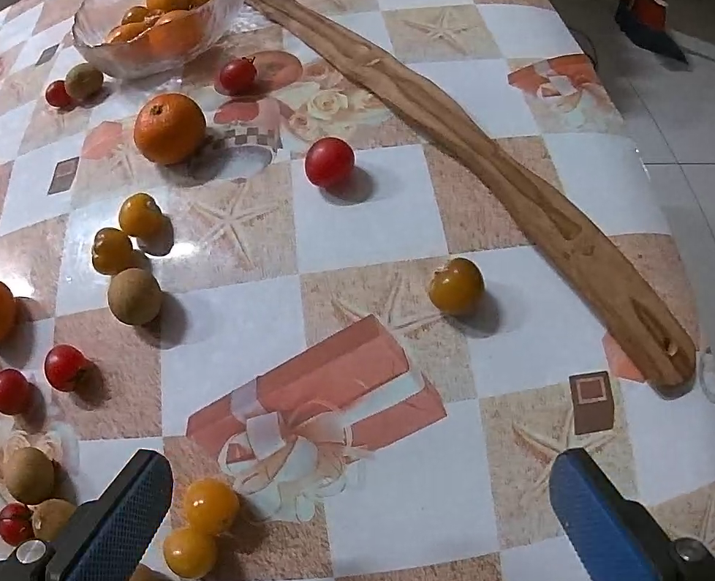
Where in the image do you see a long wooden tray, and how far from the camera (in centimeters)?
(443, 113), 21.0 centimeters

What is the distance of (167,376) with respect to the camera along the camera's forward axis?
18.0 centimetres

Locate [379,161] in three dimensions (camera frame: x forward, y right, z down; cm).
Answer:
(21.4, 1.0, -6.3)

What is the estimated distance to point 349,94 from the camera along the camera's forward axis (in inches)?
9.14

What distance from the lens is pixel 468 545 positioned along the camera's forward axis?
150mm

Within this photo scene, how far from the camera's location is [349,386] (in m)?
0.175

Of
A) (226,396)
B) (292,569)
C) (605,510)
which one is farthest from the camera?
(226,396)

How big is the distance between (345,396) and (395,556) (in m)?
0.067

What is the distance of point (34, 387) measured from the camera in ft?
0.591

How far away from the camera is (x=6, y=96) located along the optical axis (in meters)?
0.271

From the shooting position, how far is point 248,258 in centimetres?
19.8

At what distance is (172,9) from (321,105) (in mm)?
145

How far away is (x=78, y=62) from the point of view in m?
0.272

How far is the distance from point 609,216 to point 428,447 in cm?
14.2

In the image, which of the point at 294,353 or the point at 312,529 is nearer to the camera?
the point at 312,529

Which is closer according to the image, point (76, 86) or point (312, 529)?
point (312, 529)

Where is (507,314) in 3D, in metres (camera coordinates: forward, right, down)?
(0.183, 0.063, 0.009)

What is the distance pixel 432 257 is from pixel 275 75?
0.481 feet
